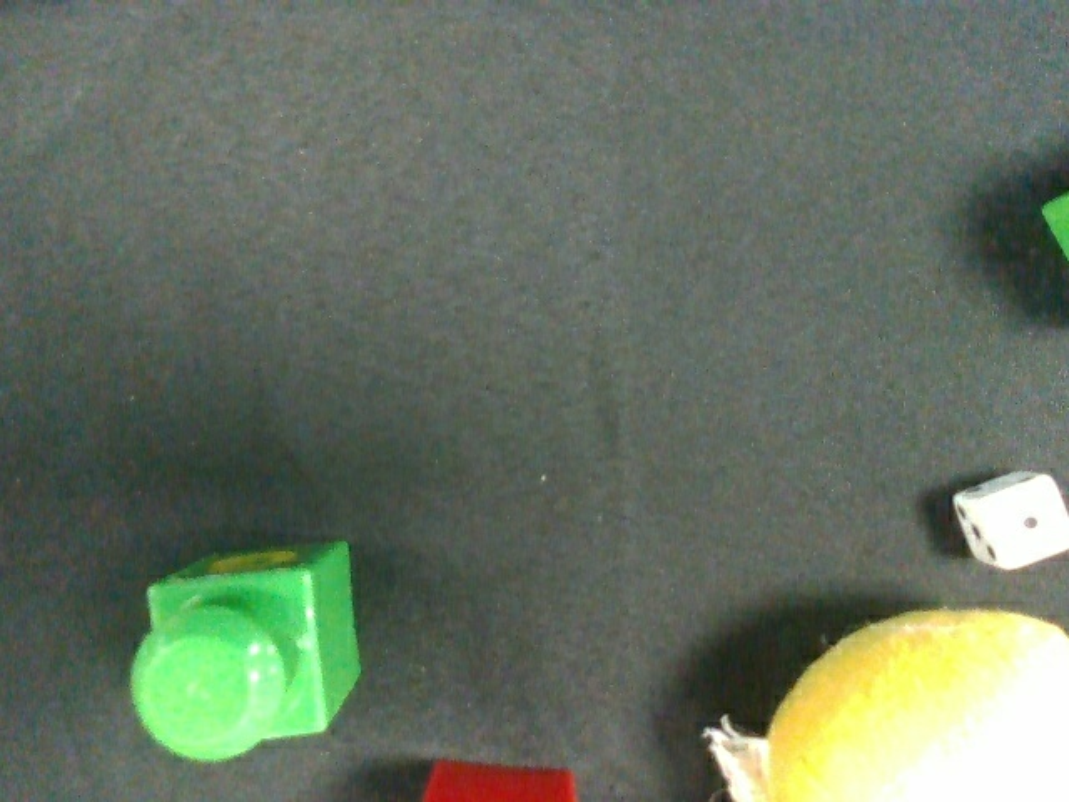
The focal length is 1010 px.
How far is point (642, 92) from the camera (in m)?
0.229
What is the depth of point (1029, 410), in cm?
22.8
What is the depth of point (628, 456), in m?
0.230
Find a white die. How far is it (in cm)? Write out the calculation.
Position in the image: (1011, 517)
Edges: (998, 476), (1030, 564)
Size in pixels = √((1030 - 998)² + (564 - 476)²) = 94 px
Physical size ≈ 2.0 cm
Depth = focal length · physical size / size in pixels = 1010 · 2.0 / 94 = 21.5 cm
